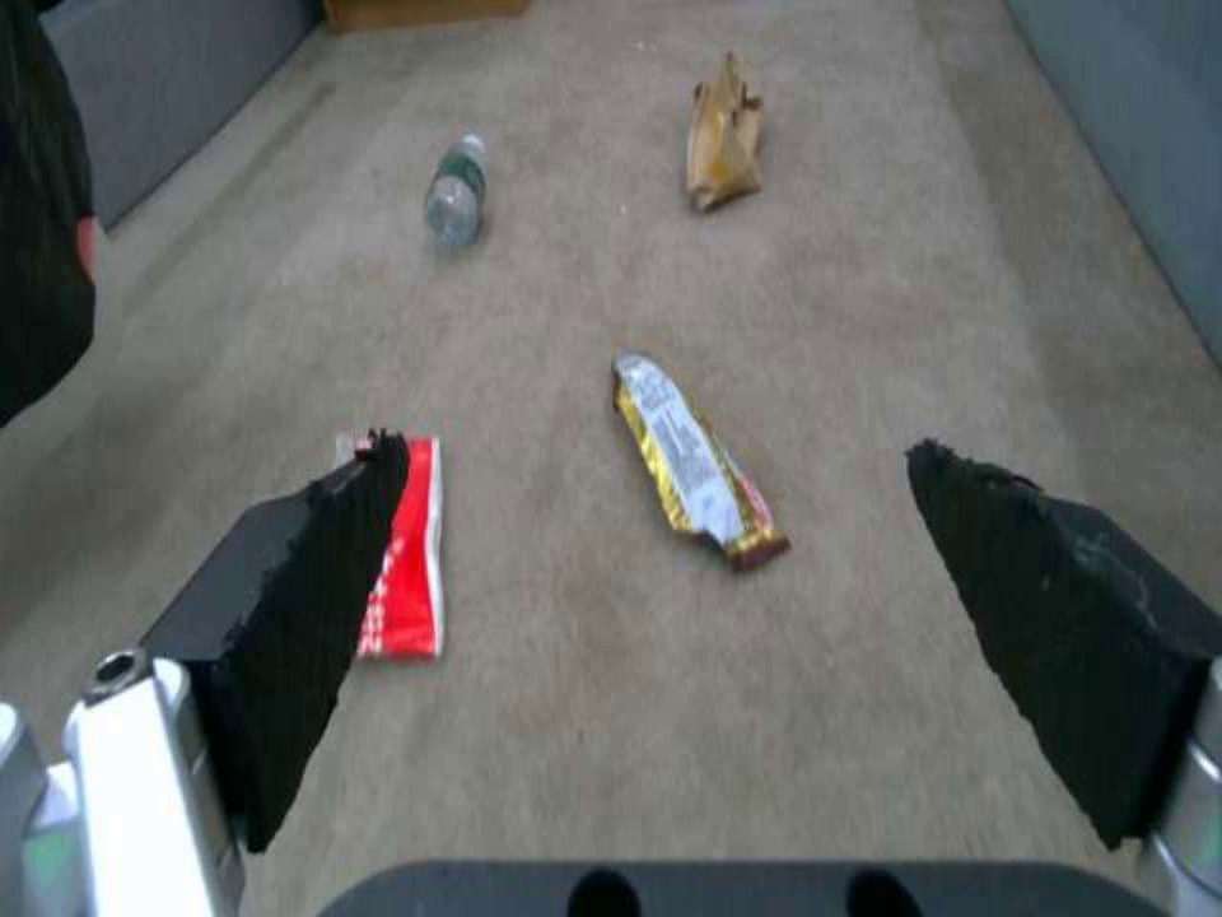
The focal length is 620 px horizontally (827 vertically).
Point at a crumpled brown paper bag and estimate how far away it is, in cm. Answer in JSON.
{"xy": [724, 133], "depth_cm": 67.4}
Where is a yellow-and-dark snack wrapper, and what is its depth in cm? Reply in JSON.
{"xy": [694, 459], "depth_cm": 44.7}
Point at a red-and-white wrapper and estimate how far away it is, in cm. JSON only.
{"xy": [414, 559], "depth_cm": 44.4}
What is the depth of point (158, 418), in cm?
60.5
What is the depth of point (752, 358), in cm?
54.7
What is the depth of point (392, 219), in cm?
77.7
